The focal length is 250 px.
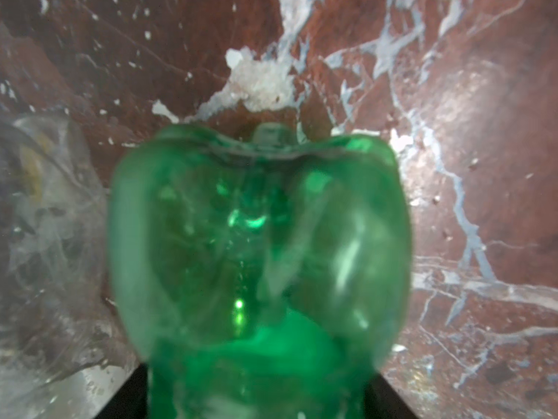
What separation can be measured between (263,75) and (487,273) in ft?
0.319

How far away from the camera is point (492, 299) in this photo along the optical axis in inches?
3.77

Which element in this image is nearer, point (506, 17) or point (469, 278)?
point (506, 17)

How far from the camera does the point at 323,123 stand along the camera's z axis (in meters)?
0.080

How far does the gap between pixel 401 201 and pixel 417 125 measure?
0.88 inches

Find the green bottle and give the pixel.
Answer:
(258, 238)

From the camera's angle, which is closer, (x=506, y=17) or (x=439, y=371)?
(x=506, y=17)

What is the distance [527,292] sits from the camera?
0.094 meters

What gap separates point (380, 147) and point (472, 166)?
0.089 feet

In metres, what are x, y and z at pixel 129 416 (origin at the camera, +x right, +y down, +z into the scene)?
(-0.036, 0.047, 0.057)

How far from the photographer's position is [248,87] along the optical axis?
0.258ft

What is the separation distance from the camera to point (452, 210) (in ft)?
0.282

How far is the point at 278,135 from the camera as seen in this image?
8.2 centimetres

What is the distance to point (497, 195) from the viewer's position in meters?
0.083

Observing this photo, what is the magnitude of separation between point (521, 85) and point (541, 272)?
0.189 feet

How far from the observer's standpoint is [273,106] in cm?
8.0

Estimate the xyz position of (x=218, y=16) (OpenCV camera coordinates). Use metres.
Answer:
(-0.018, -0.054, 0.073)
